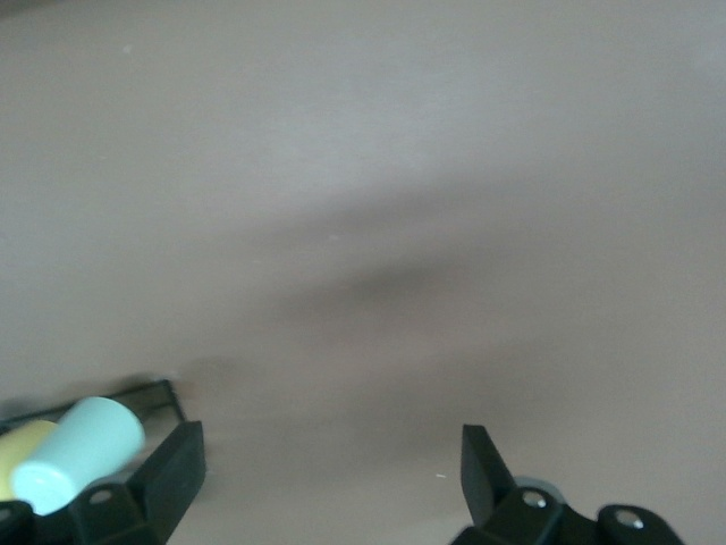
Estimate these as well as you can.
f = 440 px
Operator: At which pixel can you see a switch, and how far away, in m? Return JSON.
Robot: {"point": null, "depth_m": null}
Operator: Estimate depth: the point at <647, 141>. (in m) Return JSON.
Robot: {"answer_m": 0.457}
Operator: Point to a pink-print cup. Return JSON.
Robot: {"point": null}
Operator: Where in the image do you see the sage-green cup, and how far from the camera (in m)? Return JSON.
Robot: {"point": [81, 453], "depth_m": 0.382}
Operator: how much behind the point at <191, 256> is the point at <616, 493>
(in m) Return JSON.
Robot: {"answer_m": 0.074}
